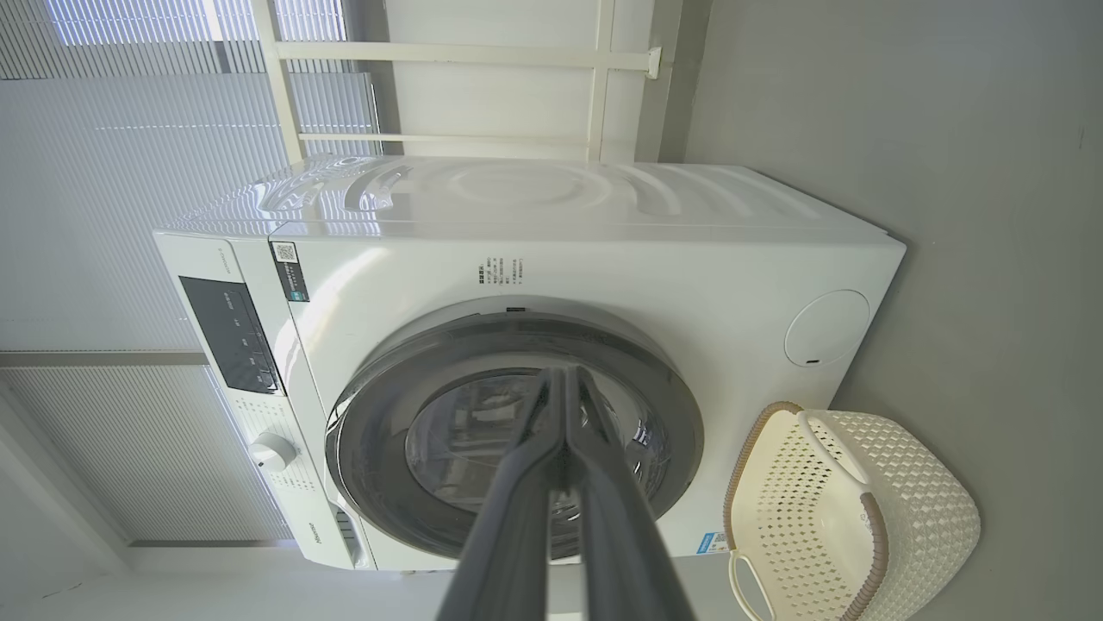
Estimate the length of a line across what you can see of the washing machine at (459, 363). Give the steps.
Physical size ≈ 75.3 cm
Endpoints: (210, 361), (847, 367)
Apparent size = √((847 − 210)² + (367 − 361)²) = 637 px
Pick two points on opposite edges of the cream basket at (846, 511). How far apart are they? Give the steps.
Physical size ≈ 29.8 cm
Endpoints: (725, 511), (977, 511)
Apparent size = 977 − 725 = 252 px
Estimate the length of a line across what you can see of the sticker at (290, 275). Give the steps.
Physical size ≈ 6.1 cm
Endpoints: (281, 242), (297, 301)
Apparent size = √((297 − 281)² + (301 − 242)²) = 61 px
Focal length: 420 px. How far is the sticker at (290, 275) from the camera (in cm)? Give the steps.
Distance = focal length × physical size / apparent size = 420 × 6.1 / 61 = 42.0 cm
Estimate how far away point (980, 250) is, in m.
0.376
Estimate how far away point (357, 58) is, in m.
0.934
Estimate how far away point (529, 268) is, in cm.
41.4
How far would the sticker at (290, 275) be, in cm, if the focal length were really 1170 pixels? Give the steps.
Distance = focal length × physical size / apparent size = 1170 × 6.1 / 61 = 117.0 cm
